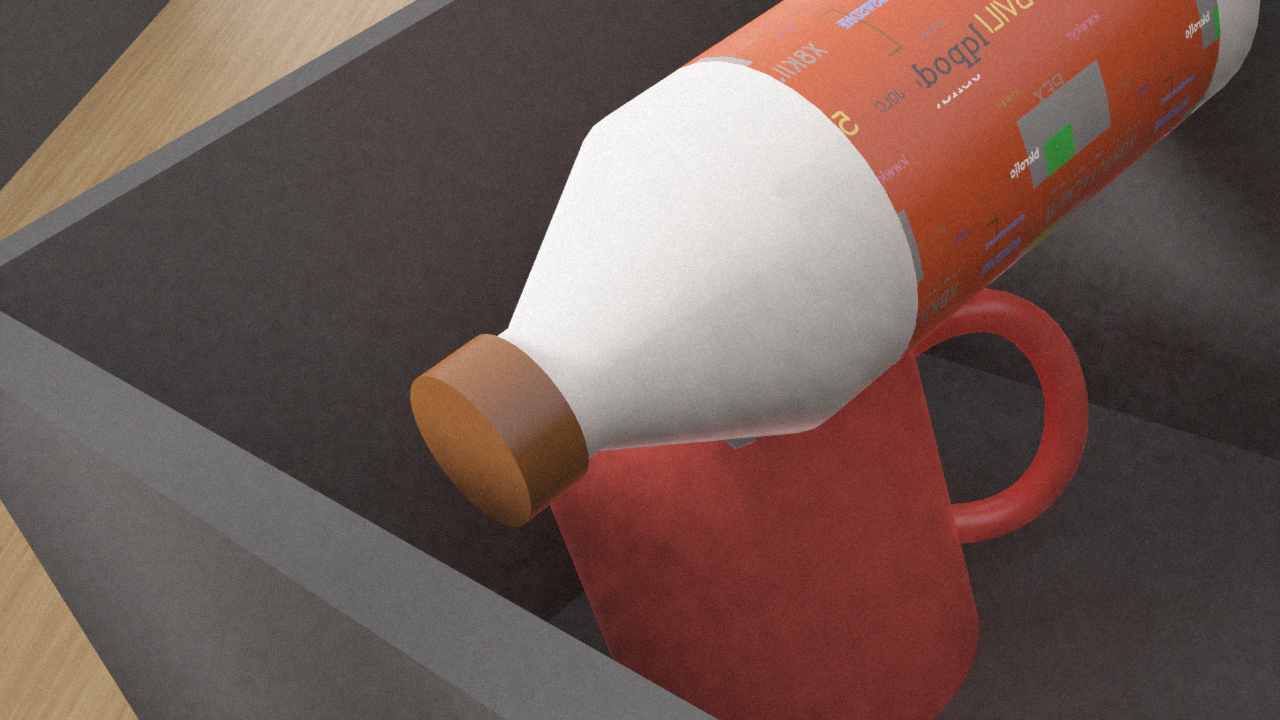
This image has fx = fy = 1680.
### Which is at a greater distance from the camera, pixel (x=1162, y=150) or the bottle at (x=806, y=220)? Tell me briefly.
Pixel (x=1162, y=150) lies farther out.

### Would you say pixel (x=658, y=73) is behind pixel (x=153, y=473), depth-wise, from the camera's view?
Yes.

### If I'm looking through this camera, how far away is pixel (x=780, y=265)? I need it in centimeters. Roughly is fine. Tell me briefly.
I'd say 27 cm.

### In this picture, how far from the camera is pixel (x=979, y=109)? I need it in centimeters. Roughly is fine. Tell me briefly.
Estimated at 30 cm.

### Tell me whether pixel (x=682, y=387) is closer to the camera than pixel (x=588, y=611).
Yes.

